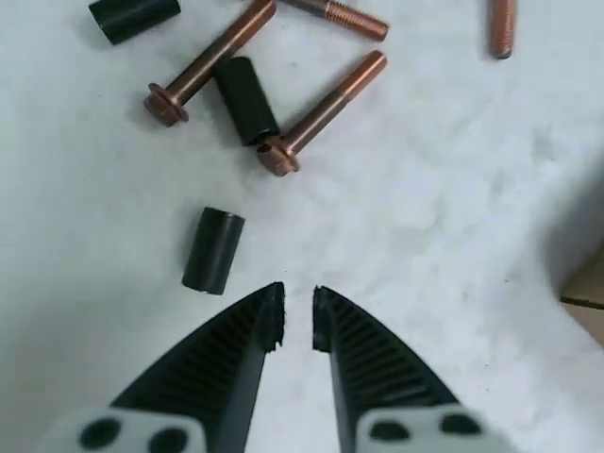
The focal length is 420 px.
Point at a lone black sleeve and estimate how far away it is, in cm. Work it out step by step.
Location: (214, 249)
Edge pixels: (201, 290), (224, 212)
Size in pixels = √((224 - 201)² + (290 - 212)²) = 81 px
True size ≈ 3.2 cm
Distance from the camera = focal length × true size / size in pixels = 420 × 3.2 / 81 = 16.6 cm
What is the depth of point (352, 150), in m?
0.19
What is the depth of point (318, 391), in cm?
18.2
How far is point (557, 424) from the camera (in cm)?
19.1
